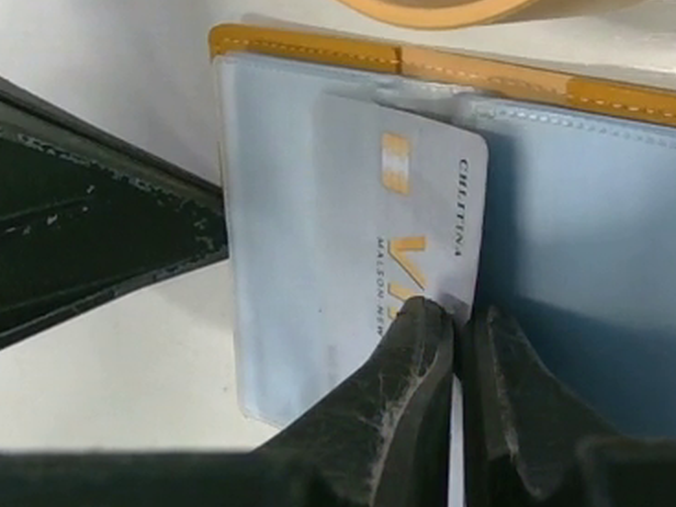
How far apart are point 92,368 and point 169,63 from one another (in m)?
0.140

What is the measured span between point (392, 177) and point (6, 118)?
8.7 cm

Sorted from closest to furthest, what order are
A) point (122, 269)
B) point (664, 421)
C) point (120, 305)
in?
point (664, 421) < point (122, 269) < point (120, 305)

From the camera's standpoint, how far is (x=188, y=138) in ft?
0.752

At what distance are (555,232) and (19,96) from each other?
0.435 feet

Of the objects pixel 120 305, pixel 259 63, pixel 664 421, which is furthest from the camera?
pixel 120 305

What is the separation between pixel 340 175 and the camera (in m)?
0.167

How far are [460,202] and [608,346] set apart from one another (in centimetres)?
3.6

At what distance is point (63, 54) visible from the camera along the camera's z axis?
27.3 cm

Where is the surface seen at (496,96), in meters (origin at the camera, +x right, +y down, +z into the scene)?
(0.029, -0.028, 0.140)

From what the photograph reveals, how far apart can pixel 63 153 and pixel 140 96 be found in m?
0.060

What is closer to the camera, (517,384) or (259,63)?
(517,384)

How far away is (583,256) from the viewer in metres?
0.127

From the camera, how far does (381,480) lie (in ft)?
0.238

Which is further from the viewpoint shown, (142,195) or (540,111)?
(142,195)

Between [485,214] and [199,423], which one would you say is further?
[199,423]

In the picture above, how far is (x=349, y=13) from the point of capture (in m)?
0.169

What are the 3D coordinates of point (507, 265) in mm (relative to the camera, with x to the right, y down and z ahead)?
(31, 2, 140)

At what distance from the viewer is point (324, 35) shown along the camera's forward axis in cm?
17.6

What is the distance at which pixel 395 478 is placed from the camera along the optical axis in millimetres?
76

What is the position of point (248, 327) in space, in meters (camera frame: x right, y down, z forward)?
(-0.021, 0.019, 0.209)

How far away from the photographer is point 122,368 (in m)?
0.298

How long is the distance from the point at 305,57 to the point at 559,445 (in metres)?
0.123
